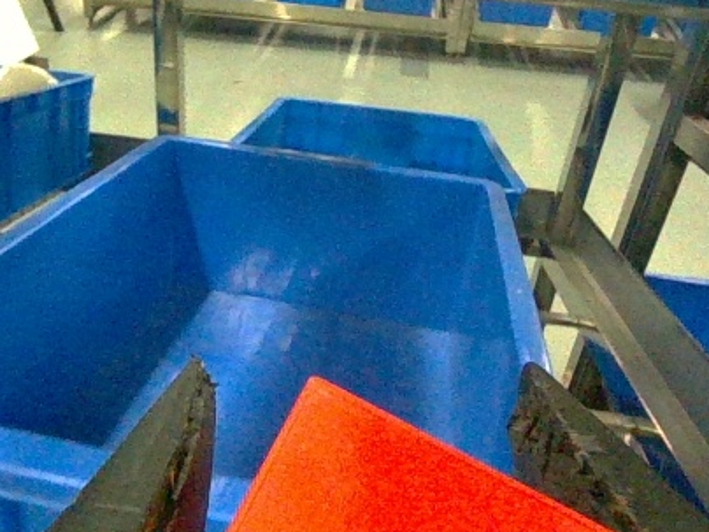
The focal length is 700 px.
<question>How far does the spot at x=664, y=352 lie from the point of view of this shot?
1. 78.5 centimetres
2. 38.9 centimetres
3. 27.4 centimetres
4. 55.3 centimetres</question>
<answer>1.</answer>
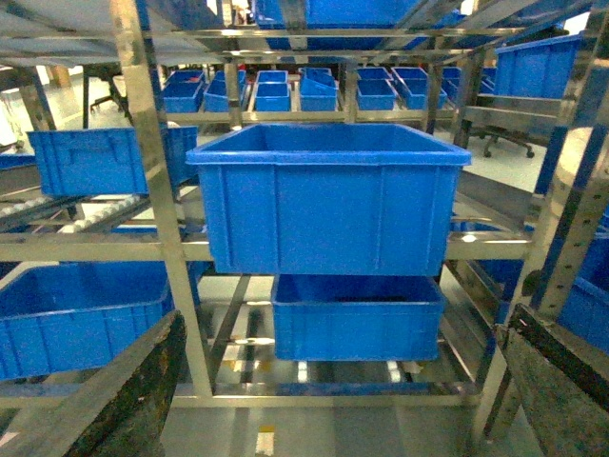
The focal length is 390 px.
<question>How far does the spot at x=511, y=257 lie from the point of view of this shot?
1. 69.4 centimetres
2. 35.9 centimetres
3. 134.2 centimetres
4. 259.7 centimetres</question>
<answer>1.</answer>
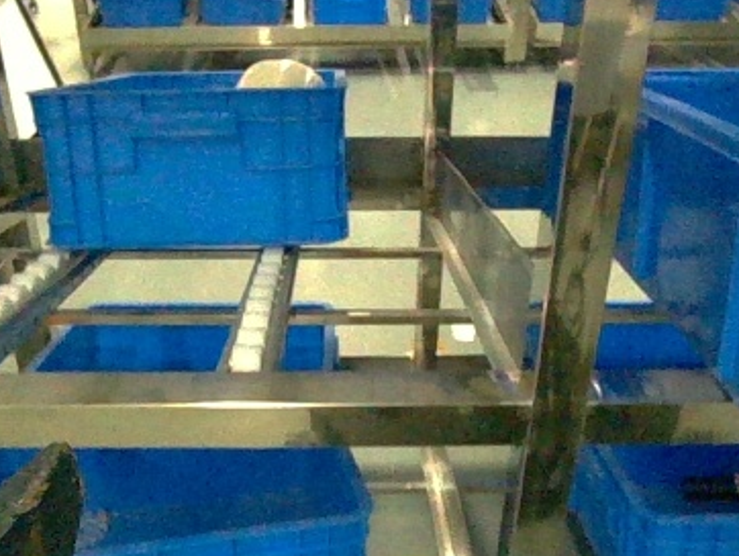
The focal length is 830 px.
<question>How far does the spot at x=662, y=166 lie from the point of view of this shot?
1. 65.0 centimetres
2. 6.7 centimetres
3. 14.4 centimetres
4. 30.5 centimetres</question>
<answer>1.</answer>
